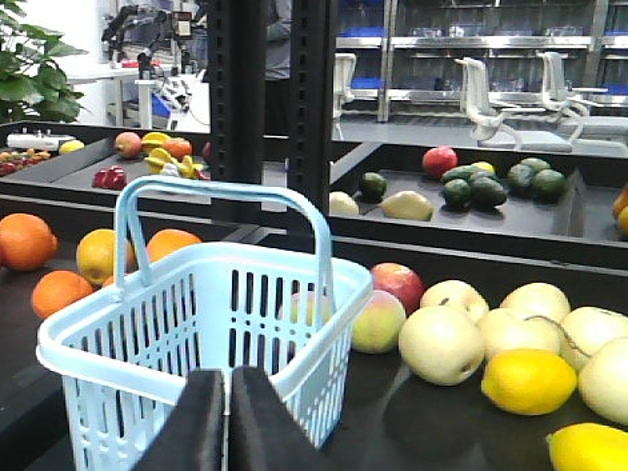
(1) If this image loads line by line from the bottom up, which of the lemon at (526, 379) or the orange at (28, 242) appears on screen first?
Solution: the lemon
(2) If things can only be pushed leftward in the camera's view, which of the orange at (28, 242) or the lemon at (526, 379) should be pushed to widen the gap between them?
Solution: the orange
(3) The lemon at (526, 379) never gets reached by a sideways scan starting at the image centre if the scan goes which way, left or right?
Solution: left
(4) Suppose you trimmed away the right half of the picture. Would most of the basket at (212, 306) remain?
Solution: yes
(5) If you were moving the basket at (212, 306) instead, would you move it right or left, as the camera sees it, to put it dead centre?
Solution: right
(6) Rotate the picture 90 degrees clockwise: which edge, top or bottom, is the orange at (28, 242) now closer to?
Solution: top
